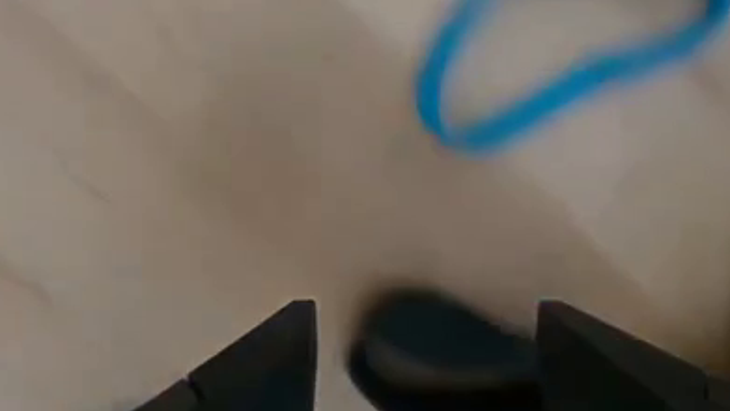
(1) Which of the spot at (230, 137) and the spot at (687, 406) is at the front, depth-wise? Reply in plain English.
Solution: The spot at (687, 406), by the look of it.
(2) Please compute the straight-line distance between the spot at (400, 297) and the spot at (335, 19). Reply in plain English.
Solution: Roughly 6.6 cm in a straight line.
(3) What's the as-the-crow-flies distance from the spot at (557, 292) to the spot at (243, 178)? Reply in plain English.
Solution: It's about 8.2 cm.
